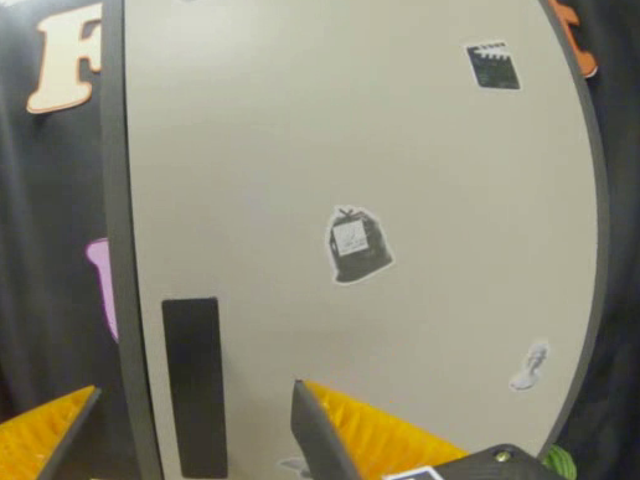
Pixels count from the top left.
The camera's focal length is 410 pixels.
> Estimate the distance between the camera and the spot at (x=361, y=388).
0.259 meters
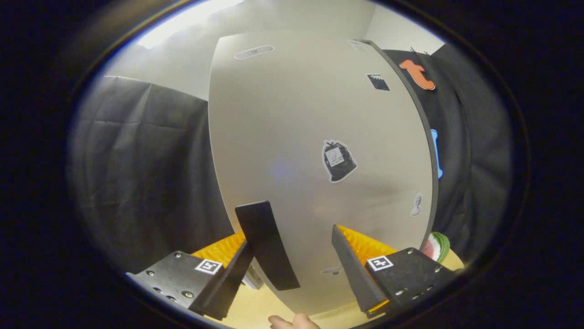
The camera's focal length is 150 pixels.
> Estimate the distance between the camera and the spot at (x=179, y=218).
0.516 meters
